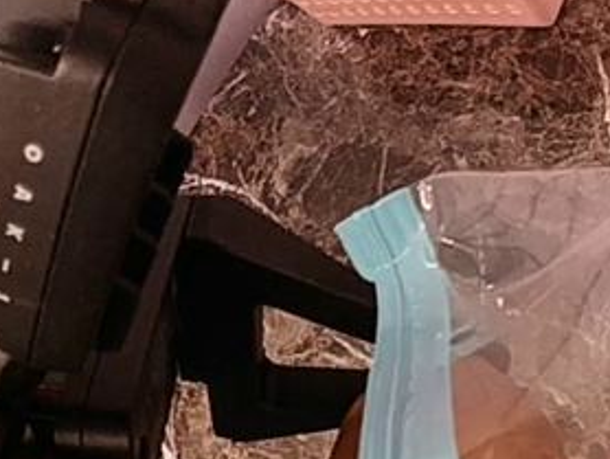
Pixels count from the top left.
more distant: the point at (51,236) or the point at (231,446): The point at (231,446)
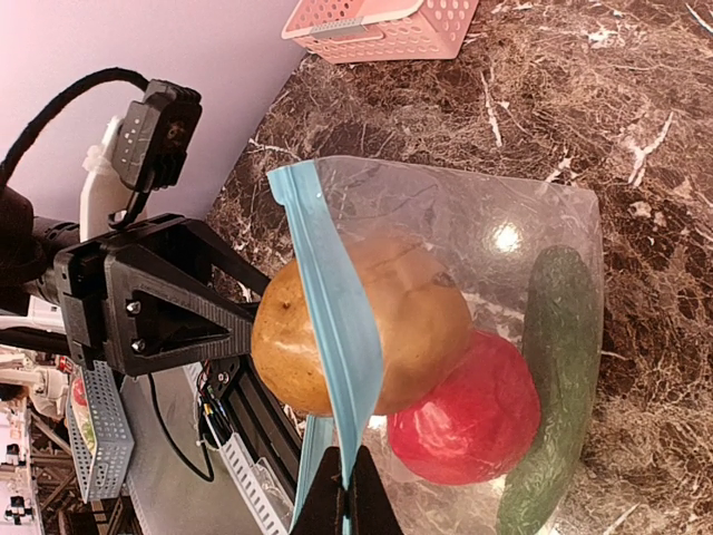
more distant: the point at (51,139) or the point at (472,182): The point at (51,139)
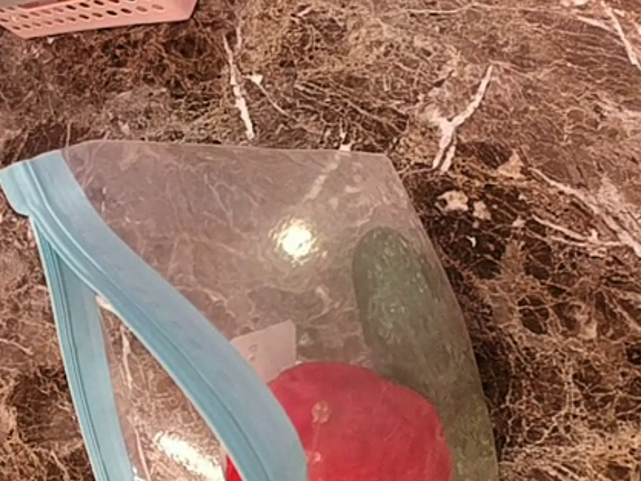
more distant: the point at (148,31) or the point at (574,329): The point at (148,31)
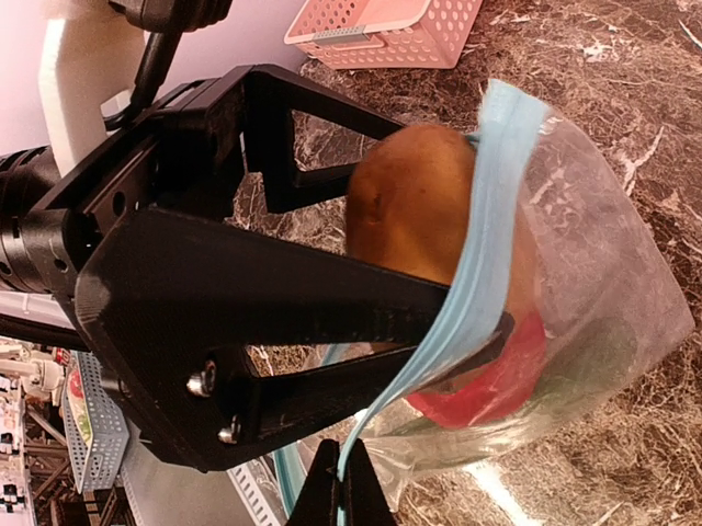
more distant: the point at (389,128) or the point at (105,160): The point at (389,128)
